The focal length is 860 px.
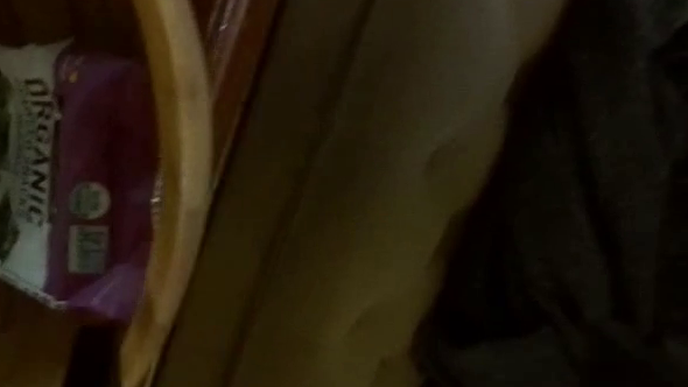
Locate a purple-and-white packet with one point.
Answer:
[48, 173]

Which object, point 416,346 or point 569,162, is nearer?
point 569,162

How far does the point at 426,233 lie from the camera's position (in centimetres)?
81.2

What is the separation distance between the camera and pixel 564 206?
820 mm

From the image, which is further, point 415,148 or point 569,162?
point 569,162

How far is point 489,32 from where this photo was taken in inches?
29.08

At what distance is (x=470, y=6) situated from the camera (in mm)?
714

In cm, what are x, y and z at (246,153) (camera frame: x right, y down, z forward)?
(-8.3, -3.4, 72.3)

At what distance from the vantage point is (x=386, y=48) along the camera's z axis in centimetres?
70.1

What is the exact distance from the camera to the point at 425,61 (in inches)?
27.99

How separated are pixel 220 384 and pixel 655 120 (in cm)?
45.1

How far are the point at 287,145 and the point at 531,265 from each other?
0.27 m

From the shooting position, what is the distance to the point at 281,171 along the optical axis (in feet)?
2.39

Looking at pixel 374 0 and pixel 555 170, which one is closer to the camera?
pixel 374 0

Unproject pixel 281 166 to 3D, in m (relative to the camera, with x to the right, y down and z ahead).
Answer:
(-0.054, -0.023, 0.726)

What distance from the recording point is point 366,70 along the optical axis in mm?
703

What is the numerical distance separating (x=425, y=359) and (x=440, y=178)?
22.7cm

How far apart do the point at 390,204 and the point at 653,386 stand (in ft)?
1.97
